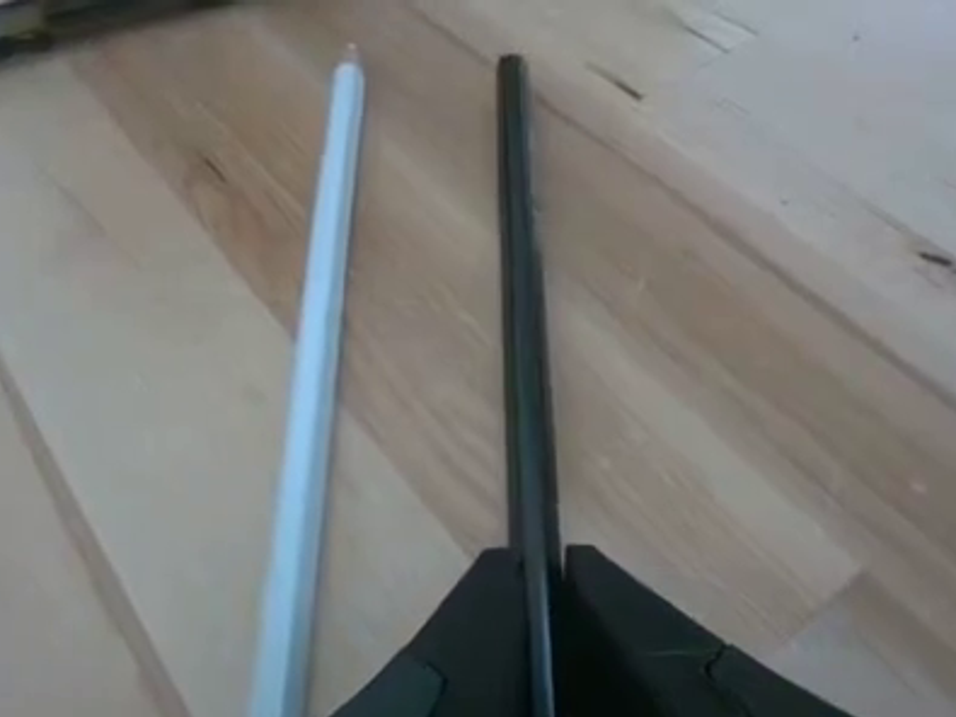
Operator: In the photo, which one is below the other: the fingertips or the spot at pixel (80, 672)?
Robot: The spot at pixel (80, 672) appears below the fingertips in the photo.
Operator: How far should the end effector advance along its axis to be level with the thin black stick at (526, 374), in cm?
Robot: 2.9 cm along the approach axis.
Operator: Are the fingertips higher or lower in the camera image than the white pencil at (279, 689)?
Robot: The fingertips are higher in the camera image.
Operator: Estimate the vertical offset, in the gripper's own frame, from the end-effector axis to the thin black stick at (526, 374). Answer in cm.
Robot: Move the gripper 2.0 cm up.
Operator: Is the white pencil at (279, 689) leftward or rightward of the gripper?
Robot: Left, judging by the image.
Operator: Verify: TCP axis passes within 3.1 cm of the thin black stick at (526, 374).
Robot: yes
